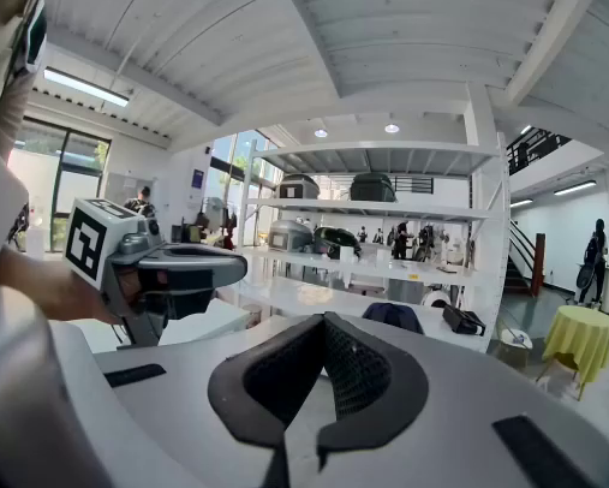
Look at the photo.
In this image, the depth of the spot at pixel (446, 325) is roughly 42 in.
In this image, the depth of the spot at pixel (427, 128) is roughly 190 in.
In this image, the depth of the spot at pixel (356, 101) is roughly 62 in.
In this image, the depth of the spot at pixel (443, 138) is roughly 182 in.
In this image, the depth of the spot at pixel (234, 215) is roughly 212 in.
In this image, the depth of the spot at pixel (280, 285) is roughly 74 in.
